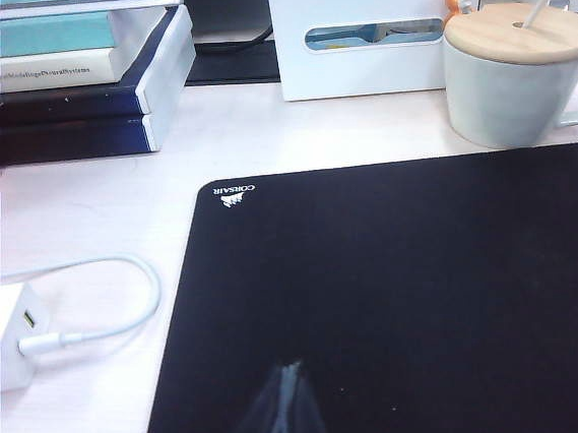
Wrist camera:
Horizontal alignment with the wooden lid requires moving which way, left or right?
Right

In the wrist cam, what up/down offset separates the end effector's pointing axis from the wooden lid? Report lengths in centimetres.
0.5 cm up

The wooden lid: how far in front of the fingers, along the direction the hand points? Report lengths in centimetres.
25.8 cm

